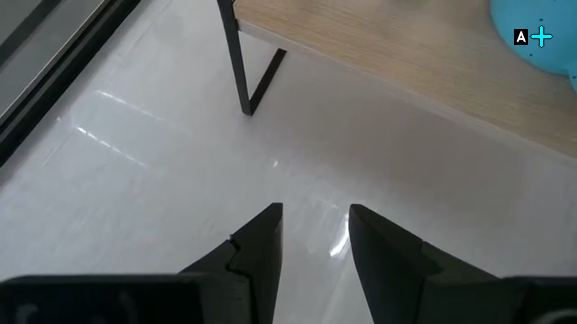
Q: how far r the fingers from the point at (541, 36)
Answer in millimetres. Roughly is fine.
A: 181 millimetres.
